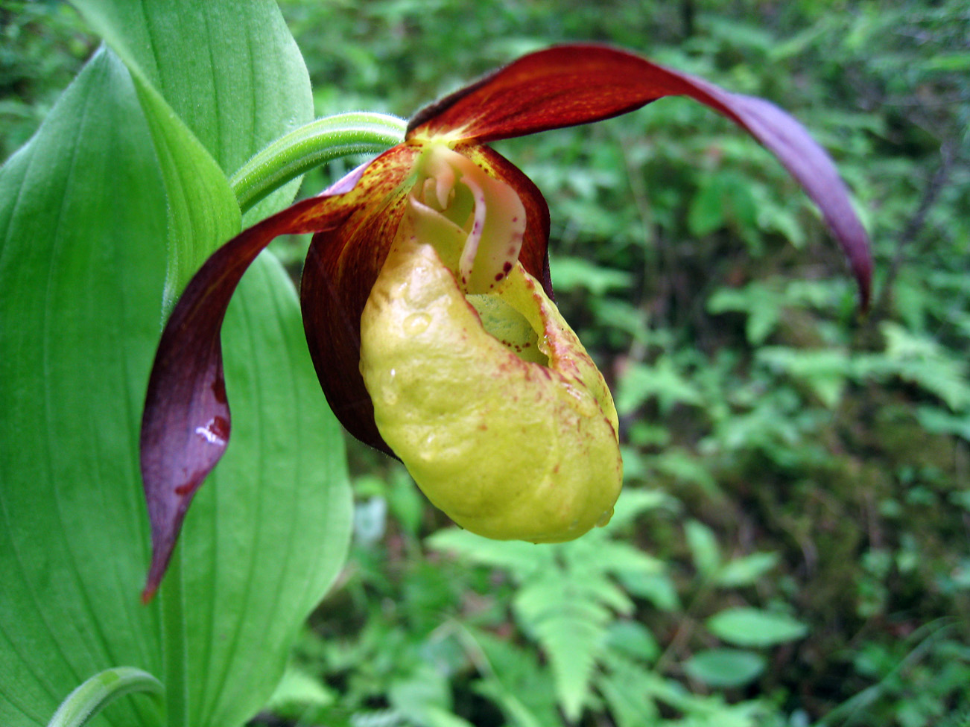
Question: Distance from camera to the cypripedium flower specimen: does it exceed 1.3 inches?
(A) No (B) Yes
Answer: (B) Yes

Question: What's the camera depth reading for pixel (33, 185)?
(A) 4 inches (B) 6 inches
Answer: (A) 4 inches

Question: Distance of pixel (585, 501) from the lens?
(A) 3 inches (B) 2 inches (C) 1 inch
Answer: (A) 3 inches

